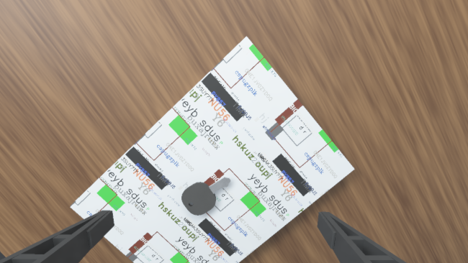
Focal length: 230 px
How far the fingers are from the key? 9.7 cm
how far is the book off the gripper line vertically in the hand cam 1.6 cm up
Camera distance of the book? 20.4 cm
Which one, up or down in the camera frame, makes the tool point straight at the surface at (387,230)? Down
